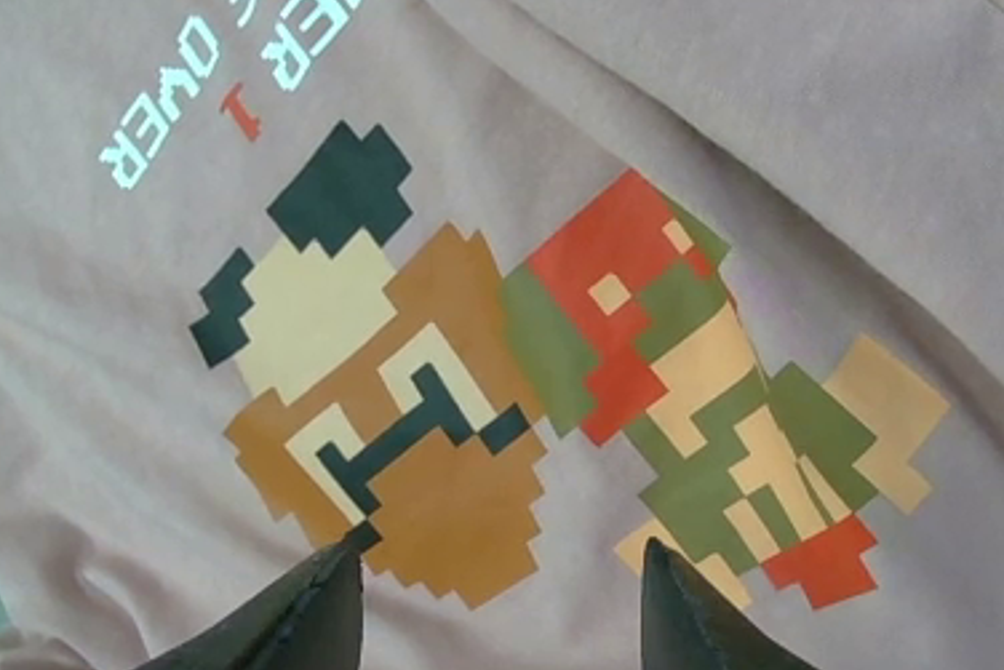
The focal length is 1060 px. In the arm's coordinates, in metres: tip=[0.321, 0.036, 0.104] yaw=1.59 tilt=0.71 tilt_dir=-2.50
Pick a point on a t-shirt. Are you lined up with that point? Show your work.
T-shirt: at (503, 198)
Going straight down, the gripper lands at: (702, 409)
Offset right in the picture ≈ -0.048 m
Offset up in the picture ≈ 0.042 m
Picture right, in the arm's axes = (cos(yaw), sin(yaw)) = (cos(1.59), sin(1.59)) = (-0.019, 1.000)
Picture up, in the arm's axes = (-sin(yaw), cos(yaw)) = (-1.000, -0.019)
Move = offset right * picture right + offset up * picture up = -0.048 * (-0.019, 1.000) + 0.042 * (-1.000, -0.019) = (-0.041, -0.049) m
Target = tip + move = (0.321, 0.036) + (-0.041, -0.049) = (0.280, -0.013) m
Length of the move = sqrt((-0.041)^2 + (-0.049)^2) = 0.064 m
Lined up (within 0.02 m)? 0.064 >= 0.02, so no
